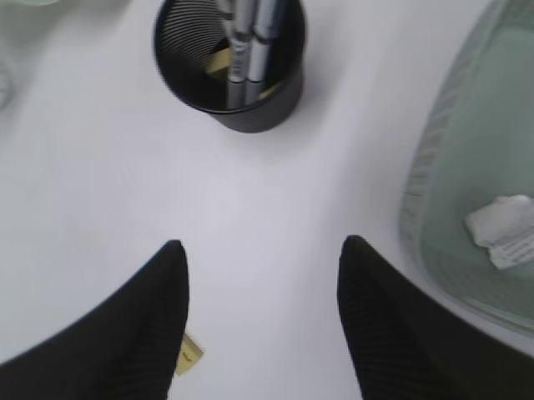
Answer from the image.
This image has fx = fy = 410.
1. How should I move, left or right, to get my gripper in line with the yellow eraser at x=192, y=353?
Left.
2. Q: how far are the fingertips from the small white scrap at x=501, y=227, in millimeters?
213 millimeters.
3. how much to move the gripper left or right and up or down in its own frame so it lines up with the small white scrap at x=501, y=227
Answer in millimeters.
157 millimeters to the right / 63 millimeters down.
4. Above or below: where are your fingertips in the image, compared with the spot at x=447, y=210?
Below.
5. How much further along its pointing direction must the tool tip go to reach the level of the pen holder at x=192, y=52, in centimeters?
17.3 centimeters.
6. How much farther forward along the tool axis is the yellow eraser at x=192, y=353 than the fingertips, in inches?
4.9 inches.
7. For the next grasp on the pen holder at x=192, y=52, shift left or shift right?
Left.
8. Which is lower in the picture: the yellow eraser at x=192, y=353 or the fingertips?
The yellow eraser at x=192, y=353.
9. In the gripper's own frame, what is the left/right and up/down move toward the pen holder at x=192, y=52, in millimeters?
42 millimeters to the left / 42 millimeters up.
